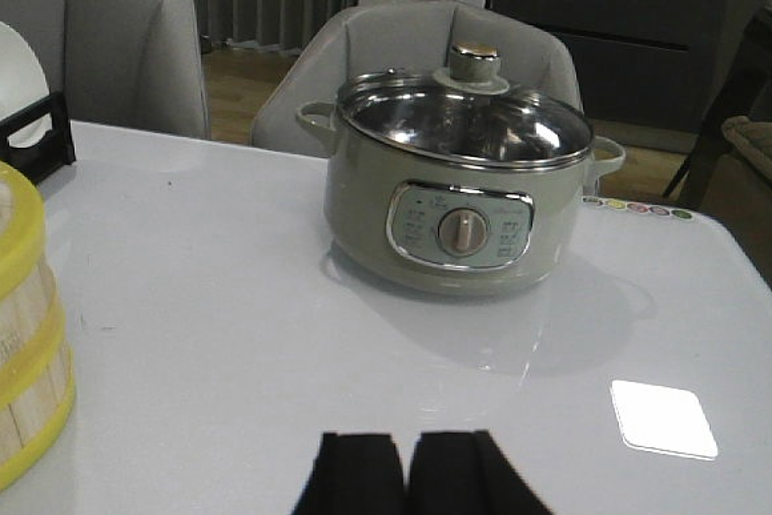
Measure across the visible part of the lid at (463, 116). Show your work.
Actual span ≈ 23.2 cm
Edges: (338, 94), (591, 139)
Apparent span = sqrt((591 - 338)^2 + (139 - 94)^2) = 257 px
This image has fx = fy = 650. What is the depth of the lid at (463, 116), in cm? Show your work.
Depth = focal length * actual span / apparent span = 650 * 23.2 / 257 = 58.7 cm
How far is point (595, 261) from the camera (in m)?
0.70
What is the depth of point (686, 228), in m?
0.81
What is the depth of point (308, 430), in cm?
44.8
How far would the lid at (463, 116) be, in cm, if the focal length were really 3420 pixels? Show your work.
Depth = focal length * actual span / apparent span = 3420 * 23.2 / 257 = 308.7 cm
